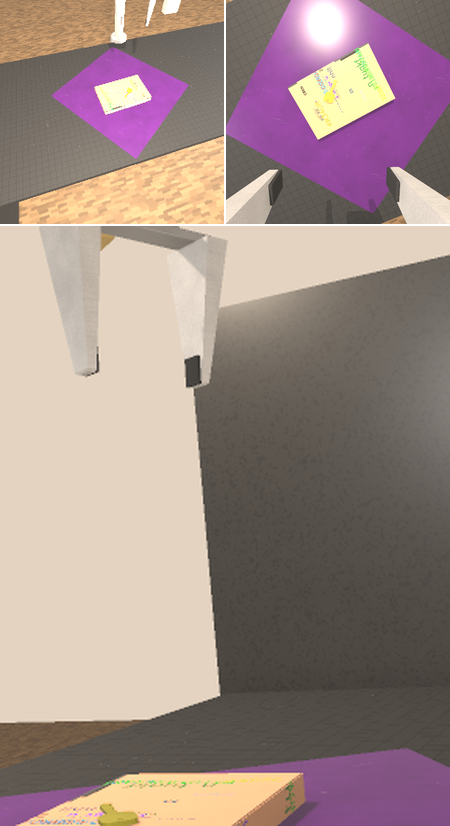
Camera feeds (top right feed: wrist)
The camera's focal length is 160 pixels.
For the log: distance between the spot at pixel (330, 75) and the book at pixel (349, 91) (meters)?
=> Around 0.056m.
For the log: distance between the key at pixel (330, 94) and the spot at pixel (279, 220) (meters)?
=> Around 0.375m.
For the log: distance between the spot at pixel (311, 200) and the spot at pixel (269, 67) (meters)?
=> Around 0.358m.
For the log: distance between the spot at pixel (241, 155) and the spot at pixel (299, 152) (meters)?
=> Around 0.150m.
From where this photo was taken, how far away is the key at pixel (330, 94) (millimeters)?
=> Around 361mm.
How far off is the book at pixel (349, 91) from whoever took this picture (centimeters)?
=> Around 36.4cm.
